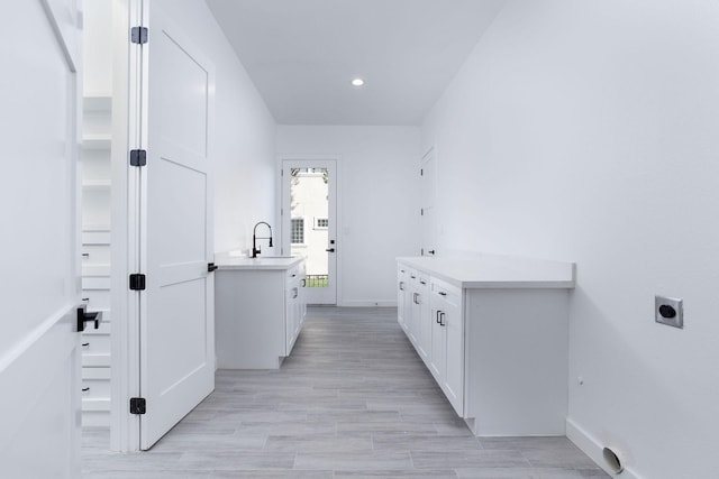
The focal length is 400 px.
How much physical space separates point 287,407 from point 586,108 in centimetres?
229

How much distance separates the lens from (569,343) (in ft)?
6.66

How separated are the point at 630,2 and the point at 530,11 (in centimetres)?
99

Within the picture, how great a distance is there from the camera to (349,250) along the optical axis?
5.94 meters

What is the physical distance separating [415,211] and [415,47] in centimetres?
275

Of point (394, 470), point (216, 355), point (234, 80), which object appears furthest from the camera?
point (234, 80)

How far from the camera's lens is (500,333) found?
2012 millimetres

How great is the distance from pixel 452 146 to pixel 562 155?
224cm

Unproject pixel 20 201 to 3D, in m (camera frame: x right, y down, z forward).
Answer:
(-0.63, -0.07, 0.74)

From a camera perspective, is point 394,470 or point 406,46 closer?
point 394,470

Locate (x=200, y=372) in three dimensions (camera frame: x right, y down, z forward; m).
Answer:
(-0.98, 0.82, 2.46)

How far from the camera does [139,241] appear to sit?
1907 mm

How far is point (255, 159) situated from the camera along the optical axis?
14.9 ft

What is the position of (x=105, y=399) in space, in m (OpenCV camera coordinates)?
(-1.38, 0.87, 2.16)

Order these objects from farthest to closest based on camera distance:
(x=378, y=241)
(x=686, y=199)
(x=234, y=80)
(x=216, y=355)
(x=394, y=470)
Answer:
(x=378, y=241) > (x=234, y=80) > (x=216, y=355) > (x=394, y=470) > (x=686, y=199)

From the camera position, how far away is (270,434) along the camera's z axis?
2070 millimetres

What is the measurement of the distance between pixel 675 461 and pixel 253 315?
260 cm

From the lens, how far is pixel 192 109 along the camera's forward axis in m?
2.39

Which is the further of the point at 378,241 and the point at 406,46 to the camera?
the point at 378,241

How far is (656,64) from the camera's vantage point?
4.81 feet

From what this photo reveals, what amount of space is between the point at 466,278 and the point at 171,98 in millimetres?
1845

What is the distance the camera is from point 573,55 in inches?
78.9
